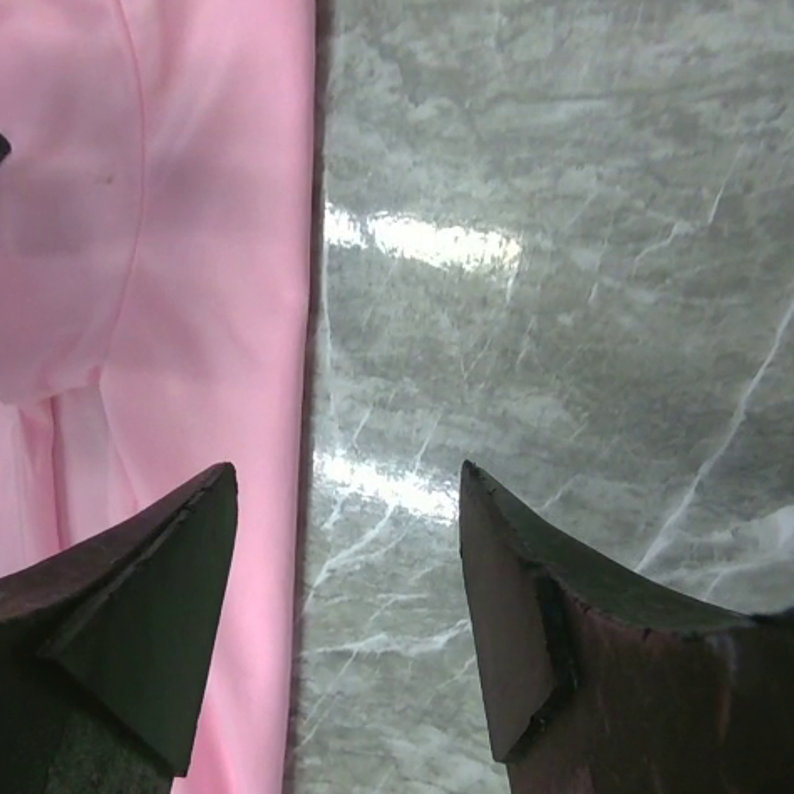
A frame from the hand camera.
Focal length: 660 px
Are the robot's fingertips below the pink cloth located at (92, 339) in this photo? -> Yes.
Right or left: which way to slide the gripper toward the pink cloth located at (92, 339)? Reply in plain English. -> Pretty sure it's left.
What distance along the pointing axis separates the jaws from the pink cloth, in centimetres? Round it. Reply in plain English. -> It's 11 cm.
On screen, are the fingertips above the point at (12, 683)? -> Yes.
